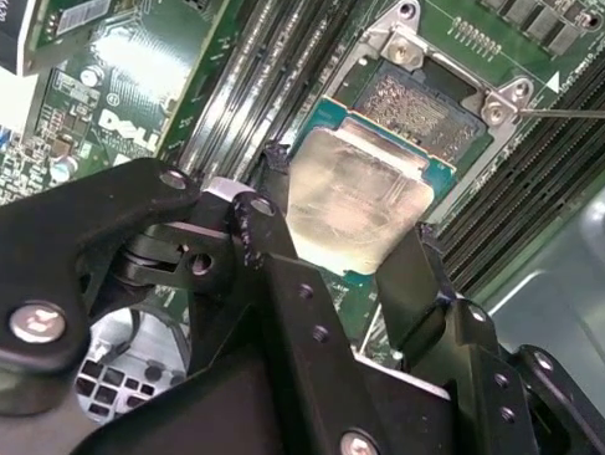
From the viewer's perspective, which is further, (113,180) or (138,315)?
(138,315)

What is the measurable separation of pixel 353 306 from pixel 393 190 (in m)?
0.13

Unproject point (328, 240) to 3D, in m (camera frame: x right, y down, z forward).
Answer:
(0.008, 0.004, 0.153)

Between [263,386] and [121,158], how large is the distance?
0.559 feet

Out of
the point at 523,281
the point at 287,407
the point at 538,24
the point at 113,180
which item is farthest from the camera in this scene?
the point at 523,281

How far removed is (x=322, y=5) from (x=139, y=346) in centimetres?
22.0

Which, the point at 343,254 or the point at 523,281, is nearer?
the point at 343,254

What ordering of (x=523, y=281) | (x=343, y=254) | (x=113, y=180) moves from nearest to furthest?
1. (x=113, y=180)
2. (x=343, y=254)
3. (x=523, y=281)

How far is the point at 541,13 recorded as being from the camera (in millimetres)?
174

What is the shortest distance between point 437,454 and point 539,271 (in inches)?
7.14

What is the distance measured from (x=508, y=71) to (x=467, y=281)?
0.10 meters

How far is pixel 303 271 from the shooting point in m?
0.09

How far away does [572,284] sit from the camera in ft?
0.69

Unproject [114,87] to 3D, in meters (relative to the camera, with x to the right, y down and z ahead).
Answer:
(-0.075, -0.056, 0.199)

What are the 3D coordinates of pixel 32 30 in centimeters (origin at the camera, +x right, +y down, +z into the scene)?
(-6.5, -4.8, 12.1)

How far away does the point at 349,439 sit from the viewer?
6.2cm

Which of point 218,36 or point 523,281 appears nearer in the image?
point 218,36

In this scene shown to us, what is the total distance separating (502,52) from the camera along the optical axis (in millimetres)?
186

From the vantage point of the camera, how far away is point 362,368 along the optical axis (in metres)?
0.09

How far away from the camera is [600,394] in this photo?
0.18 m

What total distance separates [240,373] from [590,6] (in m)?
0.18

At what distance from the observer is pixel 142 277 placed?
3.90 inches

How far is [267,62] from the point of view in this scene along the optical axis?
0.19 metres
